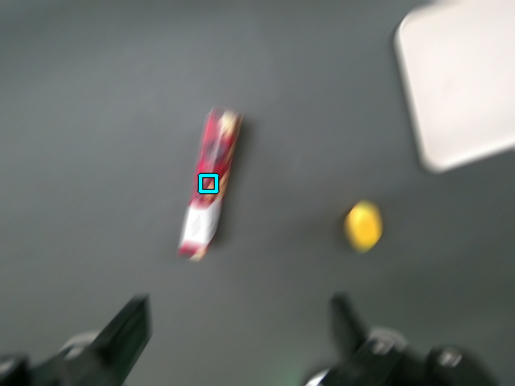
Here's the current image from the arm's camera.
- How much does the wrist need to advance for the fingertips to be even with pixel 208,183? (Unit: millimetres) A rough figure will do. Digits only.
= 324
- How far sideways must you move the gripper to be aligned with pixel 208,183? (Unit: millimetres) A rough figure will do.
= 64 left
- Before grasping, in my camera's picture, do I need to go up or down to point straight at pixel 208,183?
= up
